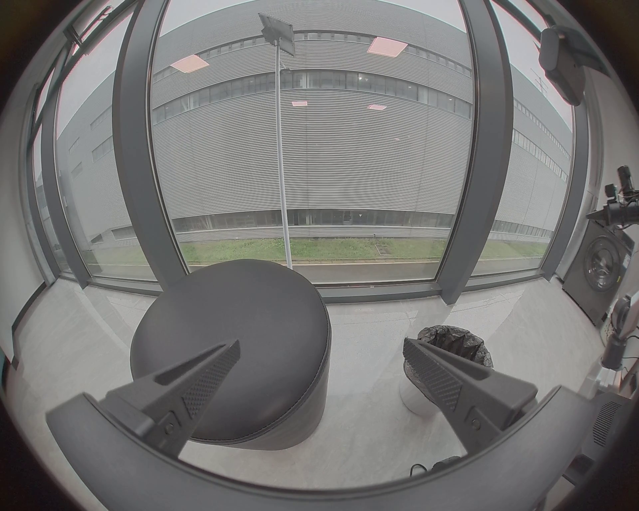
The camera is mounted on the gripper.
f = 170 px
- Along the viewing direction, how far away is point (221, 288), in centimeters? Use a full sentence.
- The distance from the camera to point (221, 288) comes out to 25.0 centimeters.
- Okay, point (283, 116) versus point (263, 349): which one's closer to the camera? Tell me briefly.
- Depth-wise, of point (283, 116) and point (263, 349), the nearer is point (263, 349).
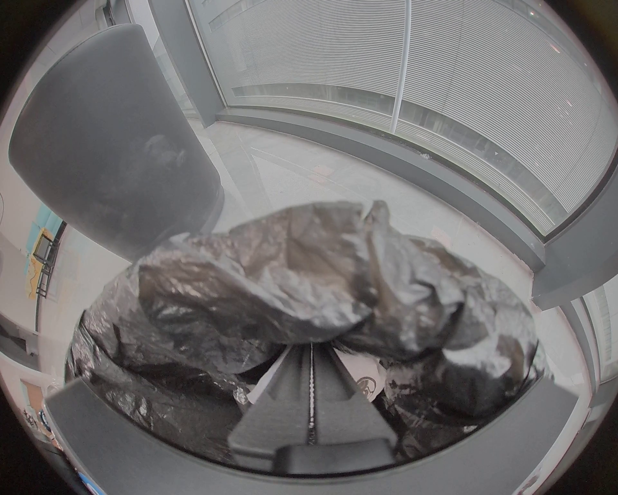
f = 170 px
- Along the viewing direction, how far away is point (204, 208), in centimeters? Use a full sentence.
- The distance from the camera to point (204, 208) comes out to 31.3 centimeters.
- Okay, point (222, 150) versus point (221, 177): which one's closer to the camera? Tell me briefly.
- Depth-wise, of point (222, 150) and point (221, 177), the nearer is point (221, 177).
